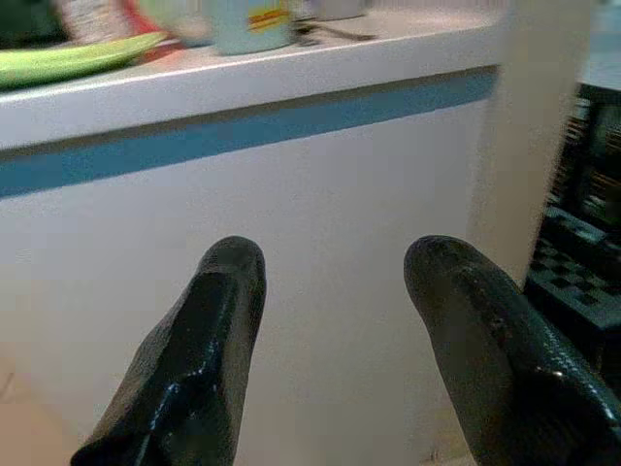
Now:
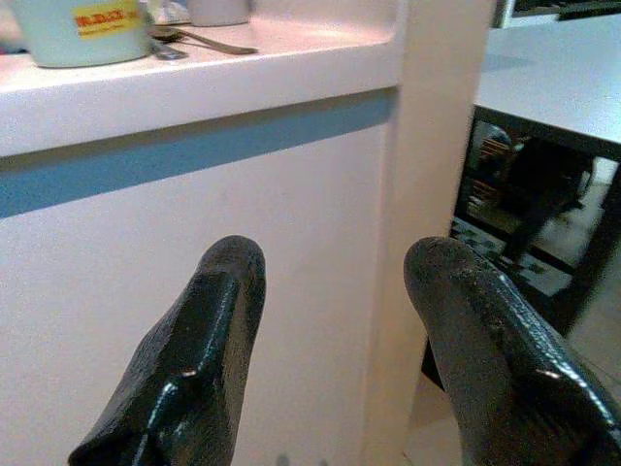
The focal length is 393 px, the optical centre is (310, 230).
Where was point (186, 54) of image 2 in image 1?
[319, 42]
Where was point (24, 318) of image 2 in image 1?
[191, 236]
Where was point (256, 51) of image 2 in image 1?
[374, 37]
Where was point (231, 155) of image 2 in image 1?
[346, 122]
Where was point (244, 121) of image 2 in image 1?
[359, 95]
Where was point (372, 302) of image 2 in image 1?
hidden
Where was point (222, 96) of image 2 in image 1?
[344, 73]
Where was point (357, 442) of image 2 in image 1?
[436, 409]
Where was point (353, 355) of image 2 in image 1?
hidden
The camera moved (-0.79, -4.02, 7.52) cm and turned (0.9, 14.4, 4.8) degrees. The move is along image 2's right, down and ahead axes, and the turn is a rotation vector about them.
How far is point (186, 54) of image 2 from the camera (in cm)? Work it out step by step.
In image 1: (319, 42)
Lens distortion: small
With the camera's turn undone = (319, 42) rotated by (-0.9, -14.4, -4.8) degrees = (203, 48)
Disparity in x = 203 − 186 = 17 px
Pixels from centre = 203 − 310 = -107 px
Depth = (focal length × move right − pixels from centre × move ahead) / disparity = (393 × (-0.79) − (-107) × 7.52) / 17 = (-310.47 − (-804.64)) / 17 = 494.17 / 17 = 29.1 cm
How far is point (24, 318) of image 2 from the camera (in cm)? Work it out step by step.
In image 1: (191, 236)
Lens distortion: small
With the camera's turn undone = (191, 236) rotated by (-0.9, -14.4, -4.8) degrees = (73, 259)
Disparity in y = 259 − 318 = -59 px
Pixels from centre = 259 − 230 = 29 px
Depth = (focal length × move down − pixels from centre × move ahead) / disparity = (393 × (-4.02) − 29 × 7.52) / (-59) = (-1579.86 − 218.08) / (-59) = -1797.94 / (-59) = 30.5 cm
